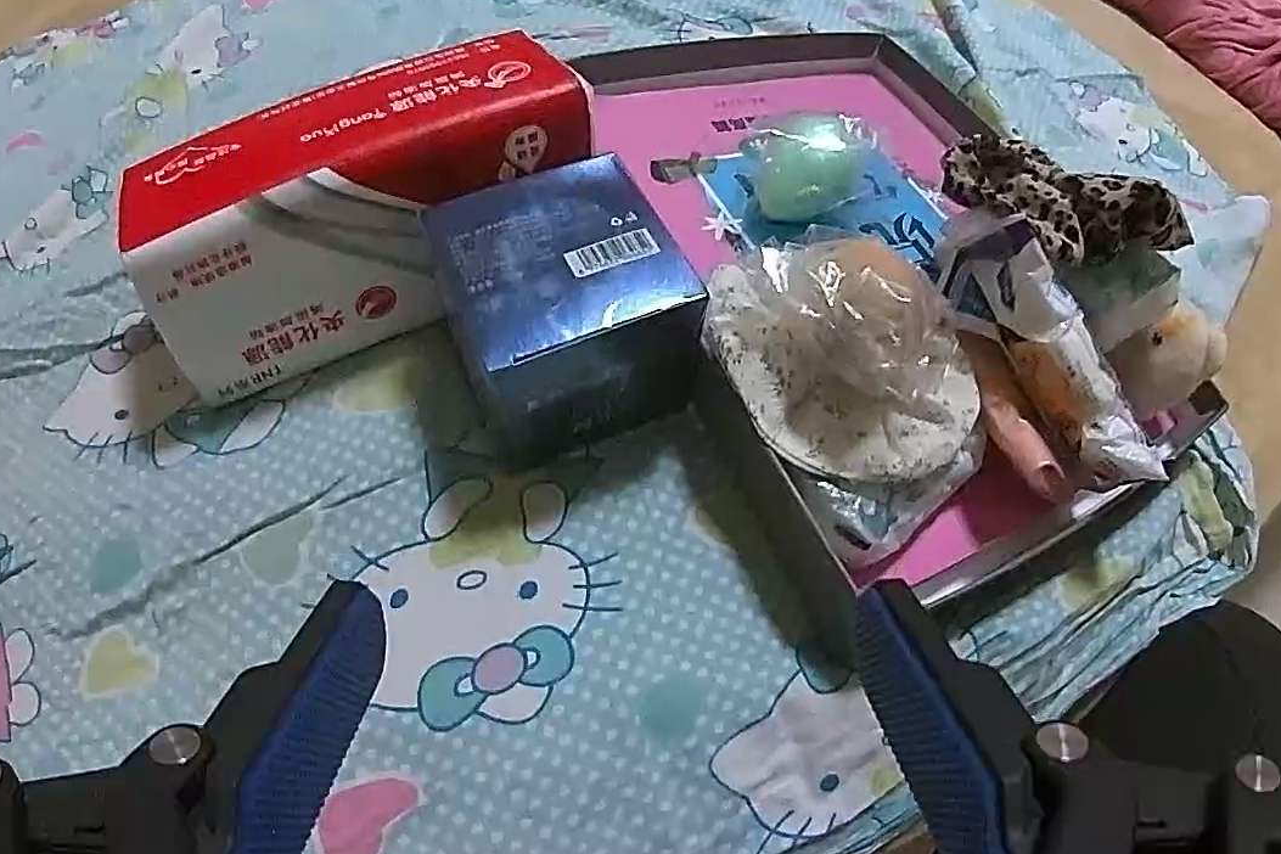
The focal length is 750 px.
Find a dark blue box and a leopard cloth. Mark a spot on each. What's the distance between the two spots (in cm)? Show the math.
Dark blue box: pixel (573, 302), depth: about 22.6 cm
Leopard cloth: pixel (1088, 219), depth: about 22.5 cm
Gap across the image: about 18.4 cm
Depth gap = 22.6 - 22.5 = 0.1 cm
Total distance = sqrt(gap across the image^2 + depth gap^2) = sqrt(18.4^2 + 0.1^2) = 18.4 cm
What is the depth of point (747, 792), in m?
0.204
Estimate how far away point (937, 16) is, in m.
0.505
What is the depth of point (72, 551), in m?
0.219
